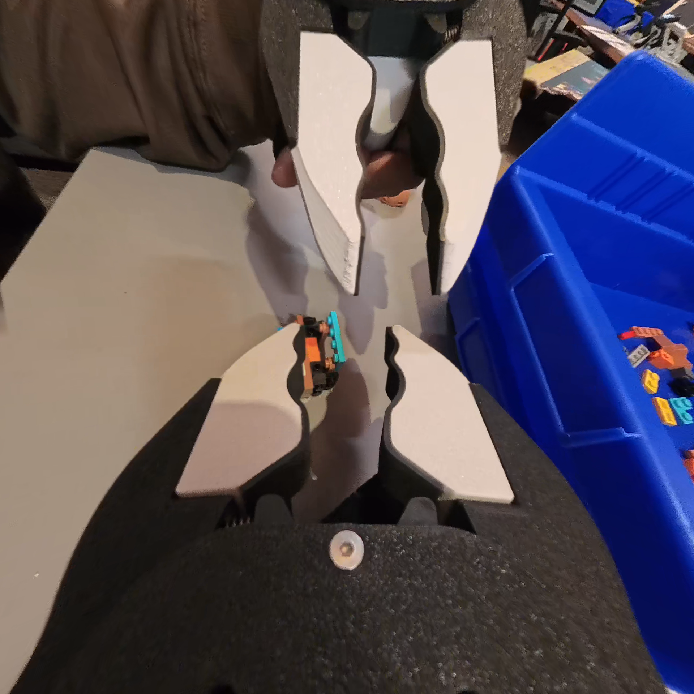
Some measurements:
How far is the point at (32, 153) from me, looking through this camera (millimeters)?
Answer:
240 millimeters
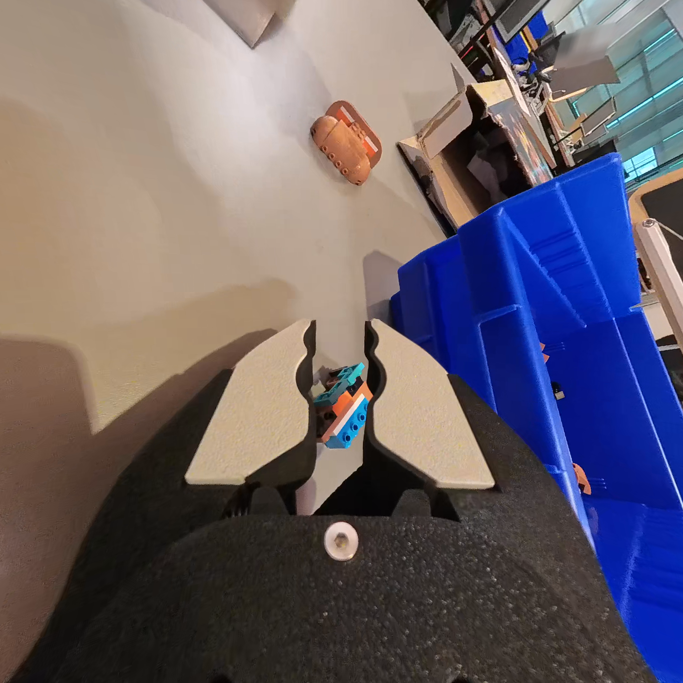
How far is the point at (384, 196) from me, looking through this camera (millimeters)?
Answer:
292 millimeters
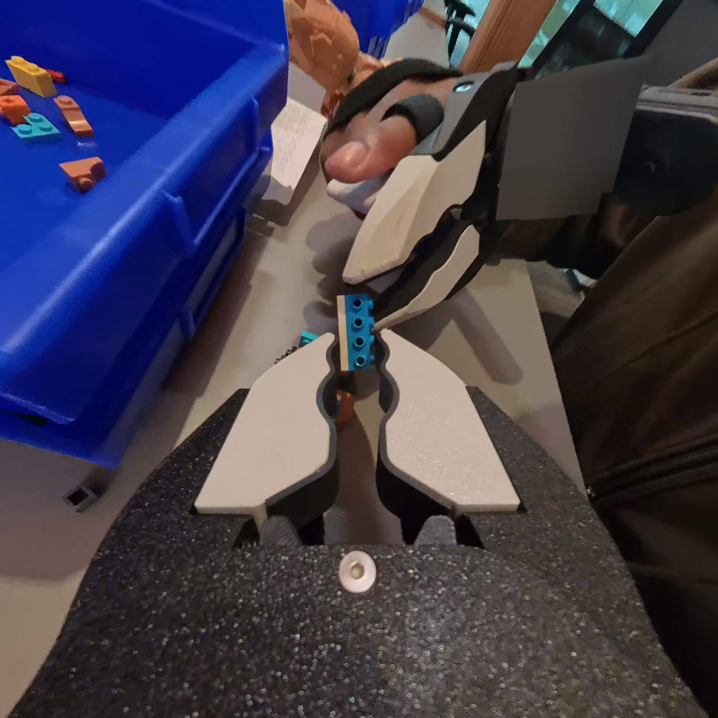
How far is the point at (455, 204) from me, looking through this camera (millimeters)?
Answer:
142 millimeters
